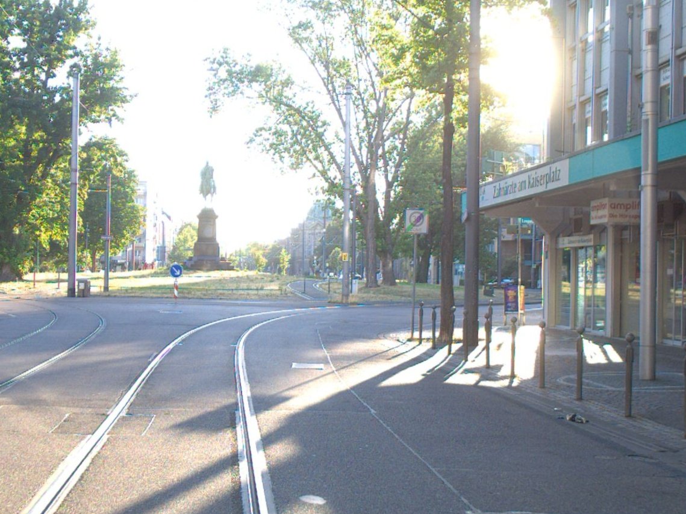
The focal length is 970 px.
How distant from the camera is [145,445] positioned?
8574 mm

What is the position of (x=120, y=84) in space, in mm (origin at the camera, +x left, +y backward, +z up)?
(13524, -58403, 10024)

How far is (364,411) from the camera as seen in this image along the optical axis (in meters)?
11.1

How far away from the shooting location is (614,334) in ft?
81.0

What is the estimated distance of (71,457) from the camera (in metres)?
8.02

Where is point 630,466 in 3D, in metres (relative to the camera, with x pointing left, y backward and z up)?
(-2.45, -8.54, -1.71)

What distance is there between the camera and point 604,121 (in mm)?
27288

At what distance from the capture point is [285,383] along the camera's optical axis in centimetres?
1385

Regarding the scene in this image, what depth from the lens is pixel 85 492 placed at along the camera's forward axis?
6734 millimetres

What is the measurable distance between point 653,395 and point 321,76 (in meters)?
53.8

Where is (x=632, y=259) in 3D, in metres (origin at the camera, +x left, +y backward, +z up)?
(-6.98, -24.32, -0.05)

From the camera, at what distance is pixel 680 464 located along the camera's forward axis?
8720 mm

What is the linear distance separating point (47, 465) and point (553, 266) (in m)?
23.4

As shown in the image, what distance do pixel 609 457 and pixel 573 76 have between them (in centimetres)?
2199

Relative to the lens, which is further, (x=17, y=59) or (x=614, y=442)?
(x=17, y=59)

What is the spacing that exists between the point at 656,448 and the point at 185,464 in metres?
4.54

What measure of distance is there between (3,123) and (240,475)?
5277 centimetres

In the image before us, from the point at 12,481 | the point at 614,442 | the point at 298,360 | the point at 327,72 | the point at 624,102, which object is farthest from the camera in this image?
the point at 327,72

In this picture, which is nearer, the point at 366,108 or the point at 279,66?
the point at 279,66

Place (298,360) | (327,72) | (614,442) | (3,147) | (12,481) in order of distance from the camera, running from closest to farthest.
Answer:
(12,481)
(614,442)
(298,360)
(3,147)
(327,72)

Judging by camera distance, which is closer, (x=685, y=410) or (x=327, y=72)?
(x=685, y=410)

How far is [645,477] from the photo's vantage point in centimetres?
797

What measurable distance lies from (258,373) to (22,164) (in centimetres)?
5196
